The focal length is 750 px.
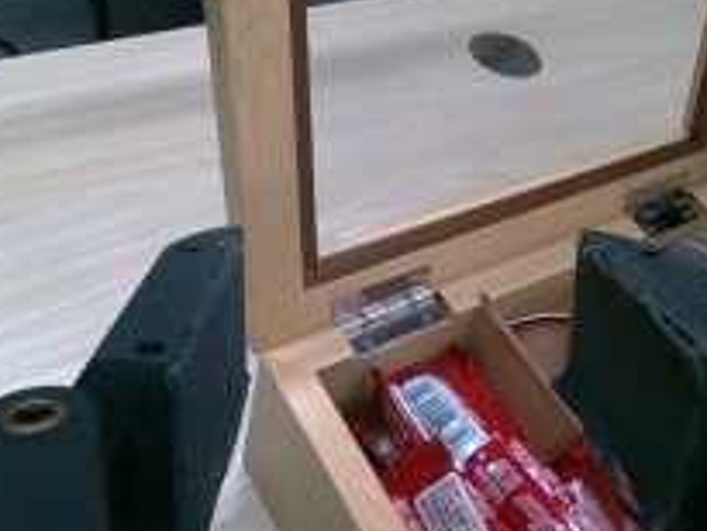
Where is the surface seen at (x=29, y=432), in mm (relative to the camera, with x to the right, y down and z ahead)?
(-29, 15, 66)

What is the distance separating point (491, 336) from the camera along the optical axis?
253 mm

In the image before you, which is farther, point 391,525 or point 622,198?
point 622,198

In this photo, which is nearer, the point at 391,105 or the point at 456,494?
the point at 456,494

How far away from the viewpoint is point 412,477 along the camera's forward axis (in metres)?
0.21

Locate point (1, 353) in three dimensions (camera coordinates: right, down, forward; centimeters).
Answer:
(-13.7, 3.4, 29.1)

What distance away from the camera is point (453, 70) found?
23.2 cm

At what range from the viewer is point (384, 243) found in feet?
0.80

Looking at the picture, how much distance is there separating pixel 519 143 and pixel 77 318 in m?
0.19

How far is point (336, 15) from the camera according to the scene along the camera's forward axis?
0.655ft

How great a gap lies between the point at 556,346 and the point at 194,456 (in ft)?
0.69

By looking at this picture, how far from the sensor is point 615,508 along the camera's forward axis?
0.22 meters

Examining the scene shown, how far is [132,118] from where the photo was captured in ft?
1.28

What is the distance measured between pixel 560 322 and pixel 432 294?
0.176 feet

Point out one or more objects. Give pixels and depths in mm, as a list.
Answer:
- red packets [498,525]: 214 mm

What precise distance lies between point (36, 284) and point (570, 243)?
21.8 centimetres

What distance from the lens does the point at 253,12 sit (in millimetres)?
178
